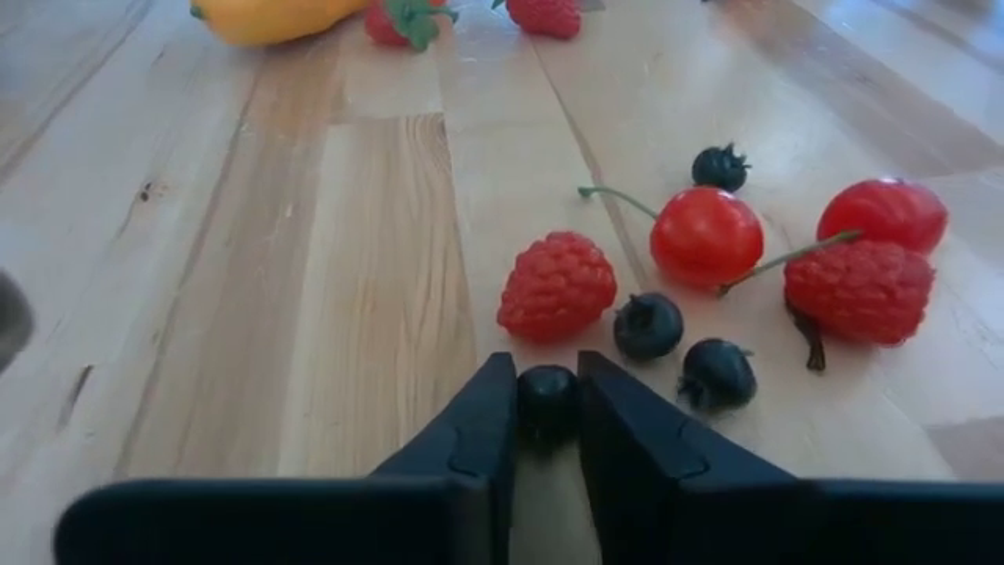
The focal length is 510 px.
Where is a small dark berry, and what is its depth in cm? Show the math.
Position in the image: (548, 394)
Endpoints: (548, 366), (548, 455)
Apparent span = 455 − 366 = 89 px
Actual span ≈ 1.8 cm
Distance = focal length × actual span / apparent span = 510 × 1.8 / 89 = 10.3 cm
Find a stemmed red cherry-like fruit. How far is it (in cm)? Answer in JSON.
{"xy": [706, 234], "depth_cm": 11.6}
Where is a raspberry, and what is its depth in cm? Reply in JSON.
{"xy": [557, 286], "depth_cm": 10.9}
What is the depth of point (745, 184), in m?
0.15
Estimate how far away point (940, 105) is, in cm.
18.0
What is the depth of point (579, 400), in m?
0.10
